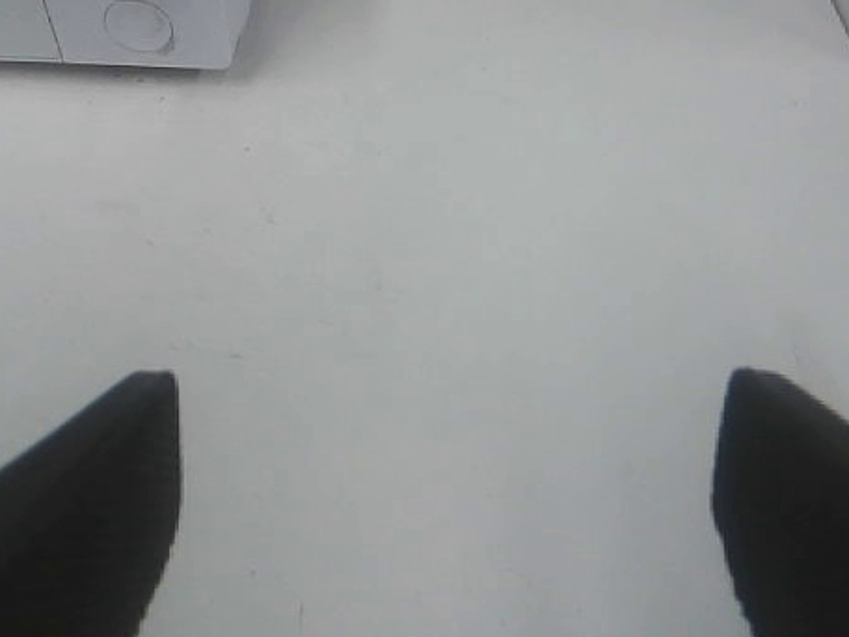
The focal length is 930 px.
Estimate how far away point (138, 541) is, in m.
0.103
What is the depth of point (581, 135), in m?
0.538
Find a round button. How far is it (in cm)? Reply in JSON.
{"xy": [136, 25], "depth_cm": 50.3}
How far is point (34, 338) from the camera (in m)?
0.427
